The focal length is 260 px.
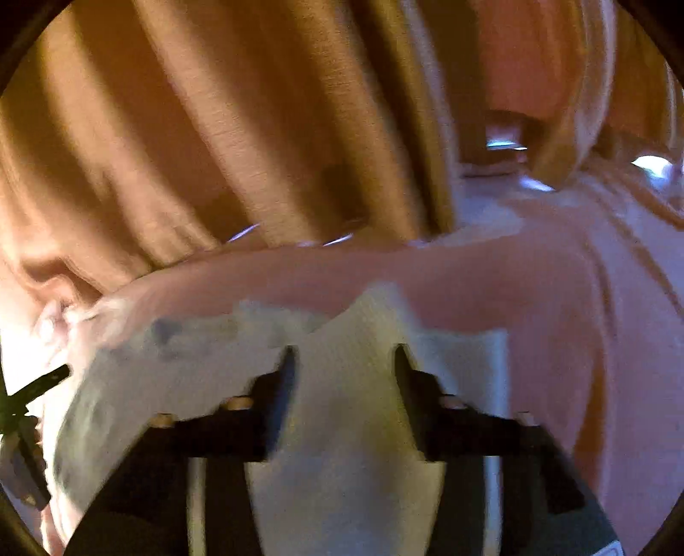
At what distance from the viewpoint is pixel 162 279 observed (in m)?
0.34

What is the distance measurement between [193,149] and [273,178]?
13.0 centimetres

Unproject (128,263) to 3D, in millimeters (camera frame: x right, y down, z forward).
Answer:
(-360, -43, 330)

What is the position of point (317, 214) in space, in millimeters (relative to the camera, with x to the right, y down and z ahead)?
(-27, -77, 263)

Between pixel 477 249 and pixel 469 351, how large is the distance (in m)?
0.11

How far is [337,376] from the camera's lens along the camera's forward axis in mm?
179

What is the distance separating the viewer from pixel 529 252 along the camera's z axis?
0.21 metres

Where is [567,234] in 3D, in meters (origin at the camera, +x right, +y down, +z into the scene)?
(0.242, -0.059, 0.205)

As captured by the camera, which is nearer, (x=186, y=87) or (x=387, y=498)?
(x=387, y=498)

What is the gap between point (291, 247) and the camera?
0.30 m

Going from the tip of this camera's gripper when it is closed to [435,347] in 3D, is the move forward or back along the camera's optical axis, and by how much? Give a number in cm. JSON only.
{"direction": "forward", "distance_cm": 4.2}

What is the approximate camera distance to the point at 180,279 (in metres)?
0.32

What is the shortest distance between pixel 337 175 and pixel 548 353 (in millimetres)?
247

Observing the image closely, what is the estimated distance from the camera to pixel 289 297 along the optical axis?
250 mm

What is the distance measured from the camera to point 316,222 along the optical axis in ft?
0.88

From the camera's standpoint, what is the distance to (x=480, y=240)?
0.779ft

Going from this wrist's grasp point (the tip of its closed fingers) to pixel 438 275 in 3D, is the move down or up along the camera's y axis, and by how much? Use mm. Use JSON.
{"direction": "up", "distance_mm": 49}

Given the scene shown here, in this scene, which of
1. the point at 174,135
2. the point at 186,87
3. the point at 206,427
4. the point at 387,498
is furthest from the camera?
the point at 174,135

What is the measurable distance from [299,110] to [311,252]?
152 mm

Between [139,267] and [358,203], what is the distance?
37.1 cm

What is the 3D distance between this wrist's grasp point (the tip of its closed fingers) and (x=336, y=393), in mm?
55

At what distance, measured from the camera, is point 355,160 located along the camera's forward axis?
9.15 inches

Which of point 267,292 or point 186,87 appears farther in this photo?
point 267,292

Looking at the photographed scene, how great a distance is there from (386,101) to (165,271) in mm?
380

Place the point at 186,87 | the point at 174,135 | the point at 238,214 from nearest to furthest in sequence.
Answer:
the point at 186,87, the point at 174,135, the point at 238,214

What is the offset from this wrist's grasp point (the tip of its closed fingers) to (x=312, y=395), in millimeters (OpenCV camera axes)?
(-23, 38, 45)

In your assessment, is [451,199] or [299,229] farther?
[299,229]
